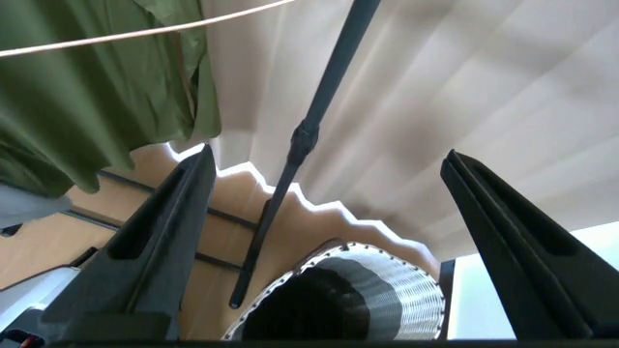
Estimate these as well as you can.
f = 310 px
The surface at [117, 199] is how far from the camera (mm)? approximately 1001 millimeters
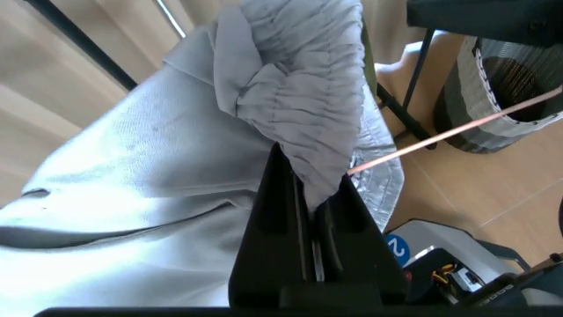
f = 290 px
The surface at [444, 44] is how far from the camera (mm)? approximately 1298 millimeters
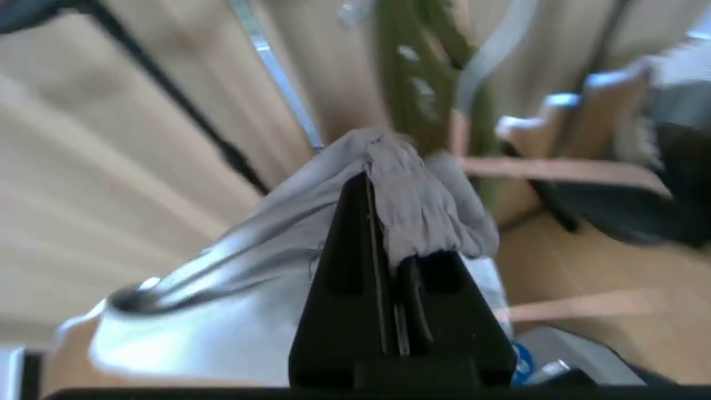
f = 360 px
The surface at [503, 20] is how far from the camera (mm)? approximately 790 millimeters
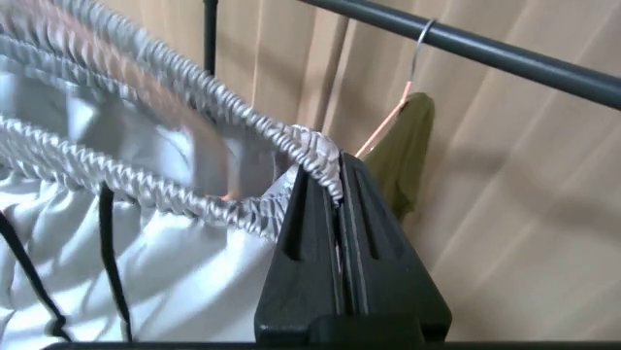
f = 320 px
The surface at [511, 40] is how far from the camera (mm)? approximately 417 millimeters
